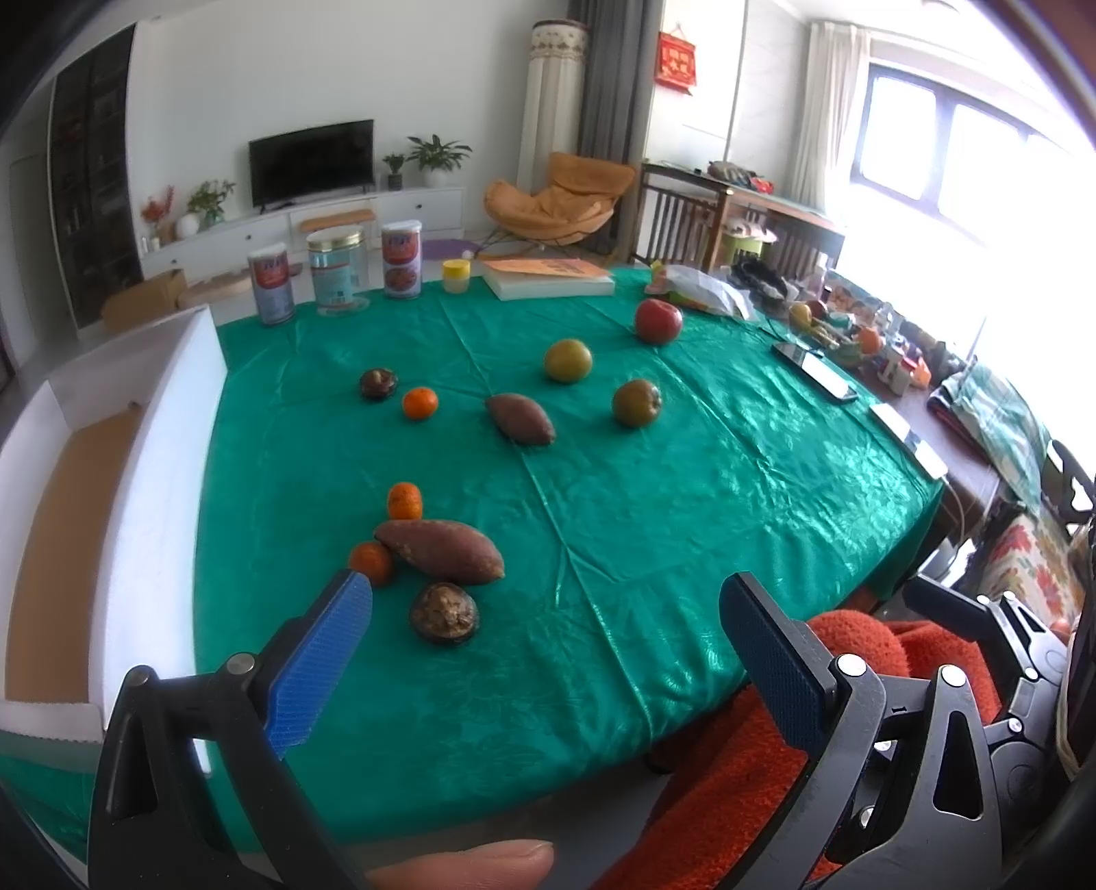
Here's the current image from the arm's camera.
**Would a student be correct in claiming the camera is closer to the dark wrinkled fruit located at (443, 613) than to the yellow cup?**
Yes.

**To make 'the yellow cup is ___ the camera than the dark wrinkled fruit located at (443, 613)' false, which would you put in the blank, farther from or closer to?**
Closer to.

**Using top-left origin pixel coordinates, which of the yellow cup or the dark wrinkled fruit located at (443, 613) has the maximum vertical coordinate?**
The dark wrinkled fruit.

